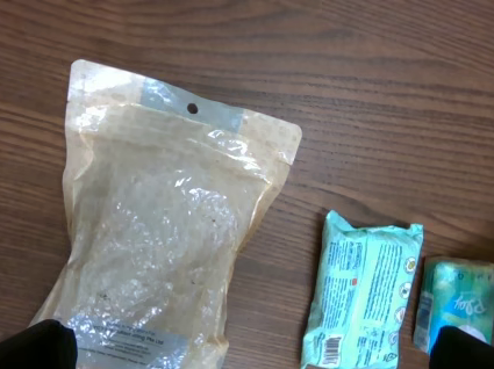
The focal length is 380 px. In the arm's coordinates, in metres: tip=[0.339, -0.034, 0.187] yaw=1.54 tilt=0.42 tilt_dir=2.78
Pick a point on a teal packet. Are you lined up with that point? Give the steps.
Teal packet: pixel (370, 254)
Where the gripper would land: (212, 246)
Offset right in the image ~ 0.114 m
Offset up in the image ~ -0.008 m
Image right, in the arm's axes = (cos(yaw), sin(yaw)) = (cos(1.54), sin(1.54)) = (0.031, 1.000)
Image up, in the arm's axes = (-sin(yaw), cos(yaw)) = (-1.000, 0.031)
Move = offset right * image right + offset up * image up = 0.114 * (0.031, 1.000) + (-0.008) * (-1.000, 0.031) = (0.012, 0.114) m
Goal = tip + move = (0.339, -0.034) + (0.012, 0.114) = (0.351, 0.080) m
Length of the move = sqrt(0.012**2 + 0.114**2) = 0.115 m
Lined up (within 0.02 m)? 0.115 >= 0.02, so no
